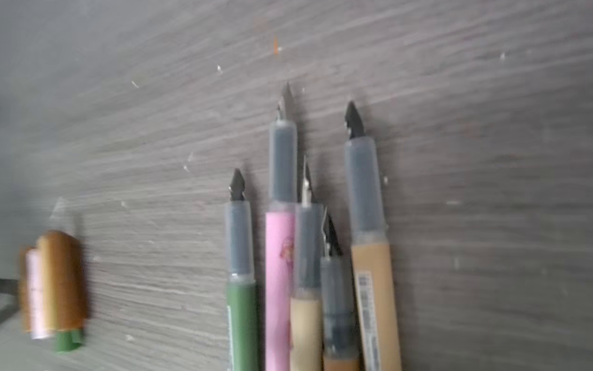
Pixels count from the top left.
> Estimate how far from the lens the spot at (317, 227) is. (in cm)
10.5 cm
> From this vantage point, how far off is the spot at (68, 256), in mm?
201 mm
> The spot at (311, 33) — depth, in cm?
12.5 cm
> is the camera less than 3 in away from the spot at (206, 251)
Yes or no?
No
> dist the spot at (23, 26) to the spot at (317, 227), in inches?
12.3 in
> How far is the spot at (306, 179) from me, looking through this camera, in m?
0.110 m
